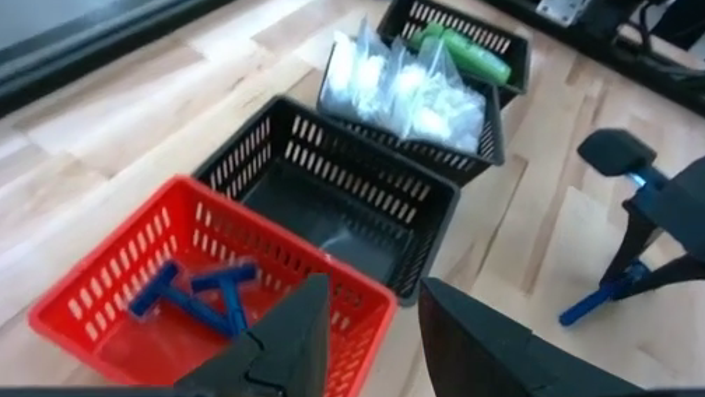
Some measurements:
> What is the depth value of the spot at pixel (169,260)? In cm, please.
27.6
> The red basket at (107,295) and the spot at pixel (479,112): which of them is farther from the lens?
spot at pixel (479,112)
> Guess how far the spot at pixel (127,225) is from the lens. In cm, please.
23.9
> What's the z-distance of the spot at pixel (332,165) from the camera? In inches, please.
14.0
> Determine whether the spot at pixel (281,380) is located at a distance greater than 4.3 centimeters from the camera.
Yep.
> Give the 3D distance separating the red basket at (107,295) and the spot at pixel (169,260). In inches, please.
1.7
